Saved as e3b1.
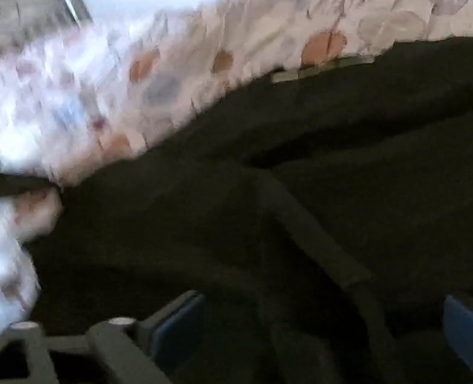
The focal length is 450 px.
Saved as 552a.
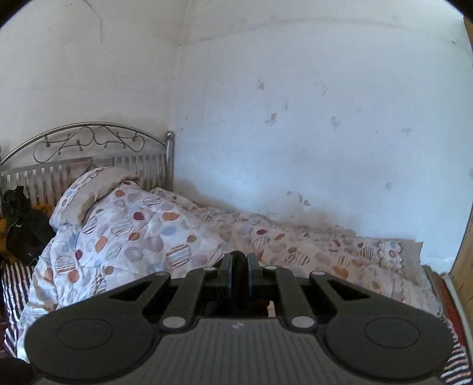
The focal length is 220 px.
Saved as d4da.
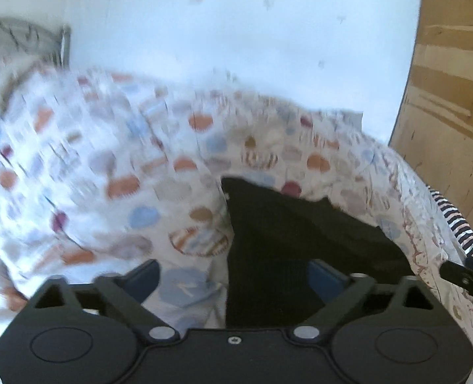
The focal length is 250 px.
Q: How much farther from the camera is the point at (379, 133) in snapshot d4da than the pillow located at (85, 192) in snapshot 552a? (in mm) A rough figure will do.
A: 664 mm
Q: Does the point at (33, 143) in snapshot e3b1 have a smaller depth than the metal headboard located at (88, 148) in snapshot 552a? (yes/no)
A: Yes
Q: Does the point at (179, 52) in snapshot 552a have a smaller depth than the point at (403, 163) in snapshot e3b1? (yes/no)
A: No
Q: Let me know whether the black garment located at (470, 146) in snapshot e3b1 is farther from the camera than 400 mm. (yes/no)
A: No
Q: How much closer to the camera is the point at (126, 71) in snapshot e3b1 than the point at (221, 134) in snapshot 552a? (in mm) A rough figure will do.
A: 900 mm
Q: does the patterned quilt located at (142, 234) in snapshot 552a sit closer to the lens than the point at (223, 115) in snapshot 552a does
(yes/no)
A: Yes
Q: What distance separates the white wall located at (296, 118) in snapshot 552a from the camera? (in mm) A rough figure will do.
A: Approximately 1261 mm
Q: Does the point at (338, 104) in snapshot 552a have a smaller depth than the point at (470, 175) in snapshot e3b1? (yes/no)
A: No
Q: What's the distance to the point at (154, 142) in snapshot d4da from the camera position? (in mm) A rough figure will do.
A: Approximately 531 mm
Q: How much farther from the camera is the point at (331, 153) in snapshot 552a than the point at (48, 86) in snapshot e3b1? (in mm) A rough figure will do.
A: 441 mm
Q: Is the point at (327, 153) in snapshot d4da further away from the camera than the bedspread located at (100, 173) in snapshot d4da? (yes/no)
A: Yes
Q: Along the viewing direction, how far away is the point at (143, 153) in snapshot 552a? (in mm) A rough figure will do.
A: Approximately 1655 mm
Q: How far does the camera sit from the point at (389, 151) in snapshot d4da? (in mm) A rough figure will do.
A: Approximately 730 mm
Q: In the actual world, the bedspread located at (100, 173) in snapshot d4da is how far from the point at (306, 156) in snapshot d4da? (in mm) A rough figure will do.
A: Approximately 458 mm
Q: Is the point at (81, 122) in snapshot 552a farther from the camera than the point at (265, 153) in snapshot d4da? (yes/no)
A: Yes
